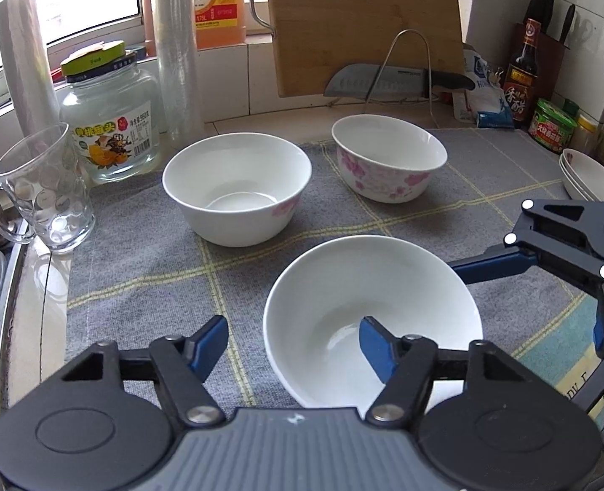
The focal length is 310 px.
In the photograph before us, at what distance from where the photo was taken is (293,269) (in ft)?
0.536

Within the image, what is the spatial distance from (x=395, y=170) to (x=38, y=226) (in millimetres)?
303

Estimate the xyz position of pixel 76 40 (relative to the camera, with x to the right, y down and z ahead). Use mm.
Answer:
(-346, -319, 309)

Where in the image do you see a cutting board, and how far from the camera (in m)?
(366, 23), 0.334 m

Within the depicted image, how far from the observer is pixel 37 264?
0.701ft

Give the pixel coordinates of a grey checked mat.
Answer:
(139, 259)

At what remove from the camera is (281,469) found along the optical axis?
4.1 centimetres

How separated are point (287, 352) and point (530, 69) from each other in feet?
2.200

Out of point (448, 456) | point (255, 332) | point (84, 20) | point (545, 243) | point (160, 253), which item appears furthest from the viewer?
point (84, 20)

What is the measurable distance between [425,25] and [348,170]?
0.330m

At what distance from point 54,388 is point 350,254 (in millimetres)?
156

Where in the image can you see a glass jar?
(111, 116)

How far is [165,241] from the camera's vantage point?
0.778 feet

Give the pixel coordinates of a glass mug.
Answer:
[42,191]

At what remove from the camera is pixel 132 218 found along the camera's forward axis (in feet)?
0.841

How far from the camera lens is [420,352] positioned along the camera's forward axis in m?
0.091

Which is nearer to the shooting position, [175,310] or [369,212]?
[175,310]

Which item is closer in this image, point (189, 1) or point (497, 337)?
point (497, 337)

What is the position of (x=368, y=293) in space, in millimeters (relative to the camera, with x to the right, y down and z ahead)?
(40, 29, 185)

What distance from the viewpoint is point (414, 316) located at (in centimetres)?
17.1

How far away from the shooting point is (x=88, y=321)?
181mm
